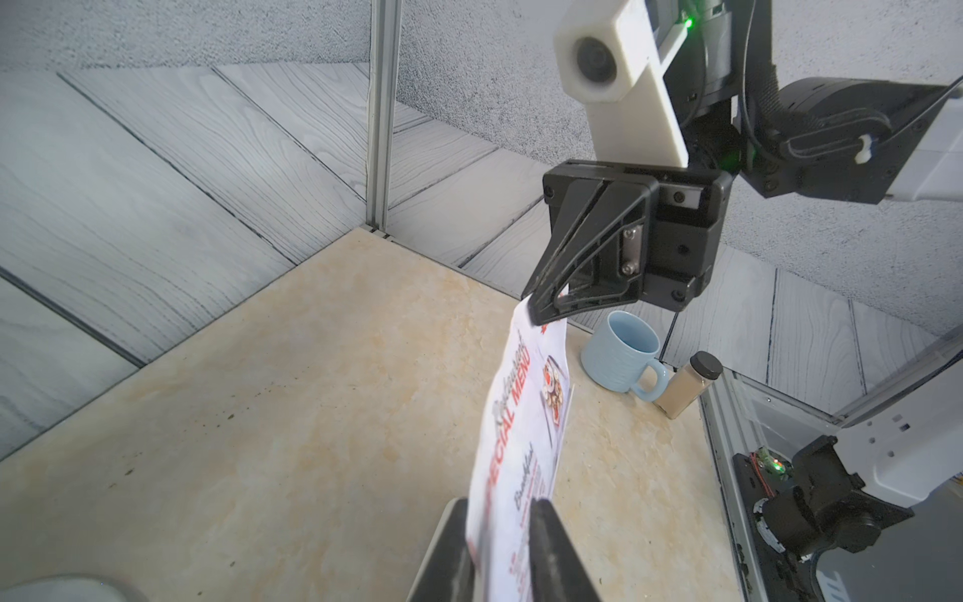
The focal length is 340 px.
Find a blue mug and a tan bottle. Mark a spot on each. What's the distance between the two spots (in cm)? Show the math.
Blue mug: at (623, 345), depth ≈ 48.9 cm
Tan bottle: at (700, 372), depth ≈ 48.2 cm
Offset across the image ≈ 11.3 cm
Depth offset = 48.9 - 48.2 = 0.7 cm
Distance = sqrt(offset across the image^2 + depth offset^2) = sqrt(11.3^2 + 0.7^2) = 11.3 cm
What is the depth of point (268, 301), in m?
0.462
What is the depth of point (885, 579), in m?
0.443
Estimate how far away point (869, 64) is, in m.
0.407
